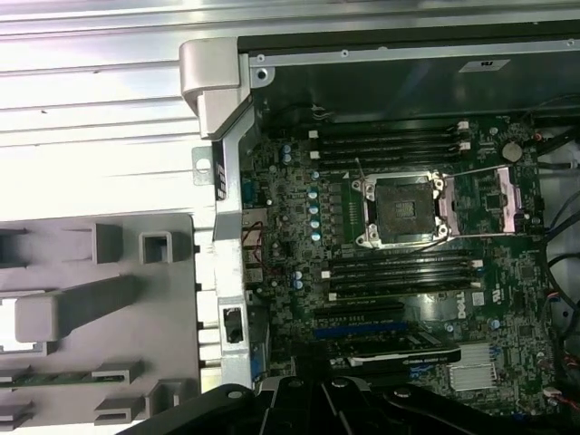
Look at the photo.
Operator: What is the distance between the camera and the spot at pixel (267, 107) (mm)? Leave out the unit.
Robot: 300
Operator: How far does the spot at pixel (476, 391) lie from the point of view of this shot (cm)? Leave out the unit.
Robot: 35.4
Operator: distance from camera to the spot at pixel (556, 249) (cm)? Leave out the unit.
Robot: 37.5
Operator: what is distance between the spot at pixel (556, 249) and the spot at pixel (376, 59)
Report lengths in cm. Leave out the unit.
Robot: 30.9
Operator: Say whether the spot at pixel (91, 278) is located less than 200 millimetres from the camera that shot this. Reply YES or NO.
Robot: NO
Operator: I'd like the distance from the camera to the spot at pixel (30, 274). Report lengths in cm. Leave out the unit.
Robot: 36.1
